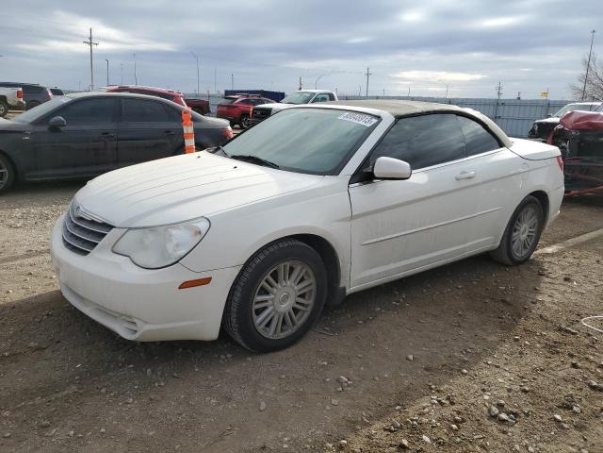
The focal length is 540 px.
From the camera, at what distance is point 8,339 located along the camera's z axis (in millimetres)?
3480

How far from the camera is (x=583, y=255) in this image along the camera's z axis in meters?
5.81

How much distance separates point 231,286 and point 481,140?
9.11ft

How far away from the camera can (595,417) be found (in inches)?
115

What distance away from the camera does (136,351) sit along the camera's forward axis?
3371 mm

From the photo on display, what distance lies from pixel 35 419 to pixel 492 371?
8.60ft

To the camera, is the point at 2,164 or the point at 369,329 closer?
the point at 369,329

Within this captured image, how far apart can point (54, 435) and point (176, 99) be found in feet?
43.6

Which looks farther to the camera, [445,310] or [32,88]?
[32,88]

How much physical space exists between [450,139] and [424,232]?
89 cm

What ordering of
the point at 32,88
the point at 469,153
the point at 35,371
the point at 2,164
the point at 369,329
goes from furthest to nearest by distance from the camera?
the point at 32,88 → the point at 2,164 → the point at 469,153 → the point at 369,329 → the point at 35,371

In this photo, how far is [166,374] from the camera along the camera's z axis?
10.3 feet

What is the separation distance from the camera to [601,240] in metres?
6.48

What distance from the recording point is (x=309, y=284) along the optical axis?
11.4 feet

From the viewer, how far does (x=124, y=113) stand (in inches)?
332

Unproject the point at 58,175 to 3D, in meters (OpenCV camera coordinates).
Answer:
(-3.53, -0.75, 7.81)

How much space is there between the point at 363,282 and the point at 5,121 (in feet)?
21.0

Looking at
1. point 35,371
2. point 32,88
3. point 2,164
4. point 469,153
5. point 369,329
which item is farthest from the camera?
point 32,88

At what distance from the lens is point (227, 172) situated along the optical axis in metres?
3.74

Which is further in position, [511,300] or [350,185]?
[511,300]

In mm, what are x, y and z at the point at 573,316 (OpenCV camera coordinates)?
(2139, 708, 4223)

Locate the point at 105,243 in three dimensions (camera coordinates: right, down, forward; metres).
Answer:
(-1.12, 0.09, 3.08)

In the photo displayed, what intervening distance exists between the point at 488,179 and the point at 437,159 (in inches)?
23.0
